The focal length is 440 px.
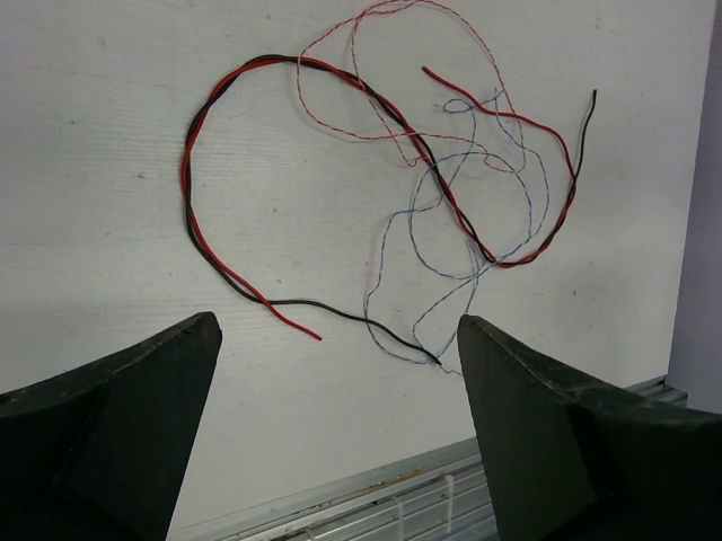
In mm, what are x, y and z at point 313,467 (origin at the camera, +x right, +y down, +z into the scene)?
(-35, 169, 388)

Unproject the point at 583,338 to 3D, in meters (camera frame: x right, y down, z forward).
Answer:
(0.301, 0.083, 0.572)

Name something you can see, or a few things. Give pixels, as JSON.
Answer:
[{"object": "pale red strand", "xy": [363, 138]}]

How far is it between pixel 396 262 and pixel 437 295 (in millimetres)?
62

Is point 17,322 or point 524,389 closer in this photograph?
point 524,389

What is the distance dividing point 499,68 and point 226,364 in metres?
0.376

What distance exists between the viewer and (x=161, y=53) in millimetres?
284

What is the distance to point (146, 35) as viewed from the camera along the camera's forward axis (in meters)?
0.278

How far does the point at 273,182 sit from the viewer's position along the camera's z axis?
33.4cm

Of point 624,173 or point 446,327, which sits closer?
point 446,327

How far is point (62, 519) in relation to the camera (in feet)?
0.250

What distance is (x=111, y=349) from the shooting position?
11.55 inches

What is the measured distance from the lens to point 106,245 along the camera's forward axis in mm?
284

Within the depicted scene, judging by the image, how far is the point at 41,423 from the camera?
68 millimetres

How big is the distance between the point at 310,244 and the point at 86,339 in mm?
171

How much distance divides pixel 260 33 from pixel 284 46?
0.020m

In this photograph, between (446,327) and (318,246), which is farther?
(446,327)

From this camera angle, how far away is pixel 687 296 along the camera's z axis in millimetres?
706
